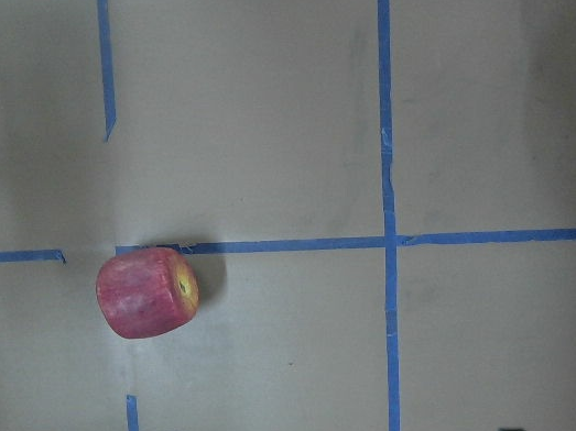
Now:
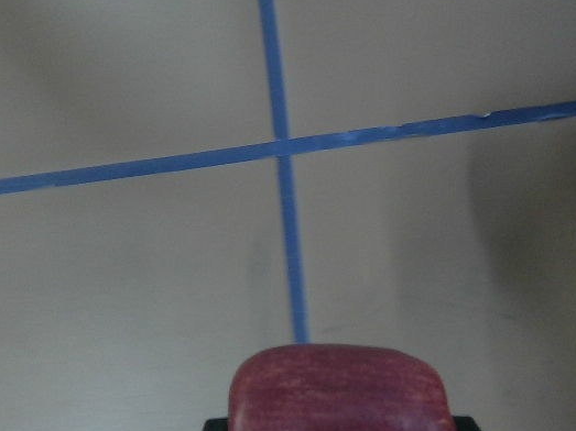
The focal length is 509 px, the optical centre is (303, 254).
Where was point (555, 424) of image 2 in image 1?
[564, 184]
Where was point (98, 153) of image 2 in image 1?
out of view
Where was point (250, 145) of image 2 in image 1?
out of view
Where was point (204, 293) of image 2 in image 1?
[316, 68]
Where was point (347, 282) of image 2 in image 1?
[424, 67]
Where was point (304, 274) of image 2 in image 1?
[392, 59]
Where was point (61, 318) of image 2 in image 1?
[208, 81]
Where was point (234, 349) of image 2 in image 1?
[334, 112]
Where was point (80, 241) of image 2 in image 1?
[226, 23]
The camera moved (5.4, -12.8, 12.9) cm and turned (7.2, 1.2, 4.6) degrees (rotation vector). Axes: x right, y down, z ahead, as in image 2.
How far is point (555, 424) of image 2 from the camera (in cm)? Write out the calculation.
Match in image 1: (564, 184)
Lens distortion: small
Corrected for the turn = (564, 184) rotated by (-7.2, -1.2, -4.6) degrees = (544, 229)
Parallax in y = 229 − 424 = -195 px
Pixels from centre = 229 − 254 = -25 px
Depth = (focal length × move down − pixels from centre × move ahead) ÷ parallax = (509 × (-12.8) − (-25) × 12.9) ÷ (-195) = (-6515.2 − (-322.5)) ÷ (-195) = -6192.7 ÷ (-195) = 31.8 cm
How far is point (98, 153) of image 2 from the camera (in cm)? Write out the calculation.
Match in image 1: out of view, so can't triangulate
Depth ≈ 32.8 cm
